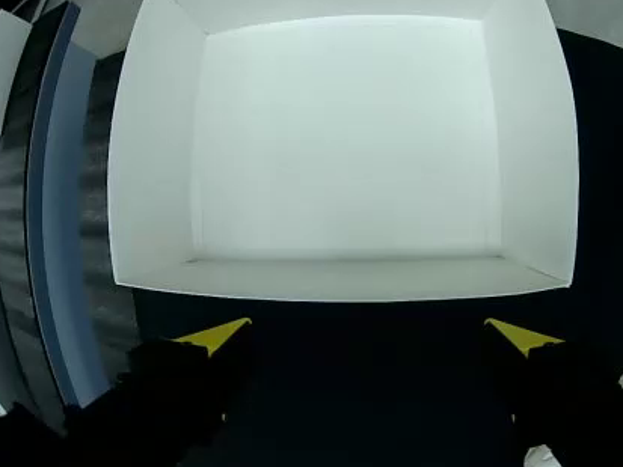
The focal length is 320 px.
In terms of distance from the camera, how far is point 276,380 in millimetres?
380

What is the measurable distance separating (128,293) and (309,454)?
346mm

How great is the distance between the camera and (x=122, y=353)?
1.424ft

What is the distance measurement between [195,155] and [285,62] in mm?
158

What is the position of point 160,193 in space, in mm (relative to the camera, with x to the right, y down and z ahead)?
(-163, -38, 313)

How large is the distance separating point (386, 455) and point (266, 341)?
240 mm

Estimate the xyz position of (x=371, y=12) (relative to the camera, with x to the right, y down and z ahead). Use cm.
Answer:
(6.2, -26.6, 31.3)

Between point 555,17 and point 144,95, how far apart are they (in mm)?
529

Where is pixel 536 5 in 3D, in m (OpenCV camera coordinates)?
(0.186, -0.198, 0.170)

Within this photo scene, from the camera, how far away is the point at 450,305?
1.096 ft

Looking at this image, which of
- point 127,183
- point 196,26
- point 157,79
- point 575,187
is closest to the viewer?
point 575,187

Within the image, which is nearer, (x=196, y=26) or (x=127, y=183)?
(x=127, y=183)

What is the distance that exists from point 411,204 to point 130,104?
0.308 metres

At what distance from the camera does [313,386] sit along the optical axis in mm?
372

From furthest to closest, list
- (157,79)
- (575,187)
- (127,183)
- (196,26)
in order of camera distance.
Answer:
(196,26)
(157,79)
(127,183)
(575,187)

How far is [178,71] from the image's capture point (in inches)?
12.53

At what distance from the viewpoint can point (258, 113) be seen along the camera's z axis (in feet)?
1.158

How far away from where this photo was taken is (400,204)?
334 millimetres

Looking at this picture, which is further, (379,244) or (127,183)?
(379,244)

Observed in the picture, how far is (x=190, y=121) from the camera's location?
362 millimetres

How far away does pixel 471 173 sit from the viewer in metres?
0.316

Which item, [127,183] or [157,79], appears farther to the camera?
[157,79]

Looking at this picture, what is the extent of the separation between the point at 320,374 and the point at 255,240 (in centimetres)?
18.0
